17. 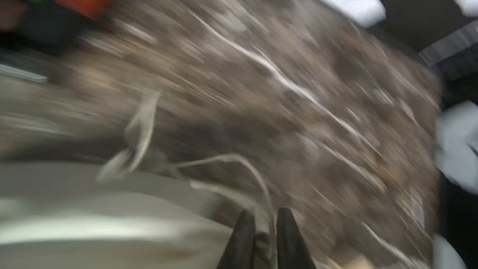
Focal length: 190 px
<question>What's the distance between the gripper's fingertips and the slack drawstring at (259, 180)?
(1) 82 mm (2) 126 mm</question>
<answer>(2) 126 mm</answer>
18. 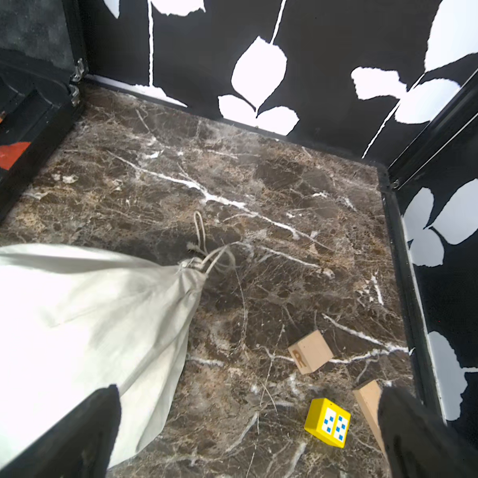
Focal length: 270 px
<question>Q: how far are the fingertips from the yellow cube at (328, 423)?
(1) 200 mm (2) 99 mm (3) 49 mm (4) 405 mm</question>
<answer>(1) 200 mm</answer>
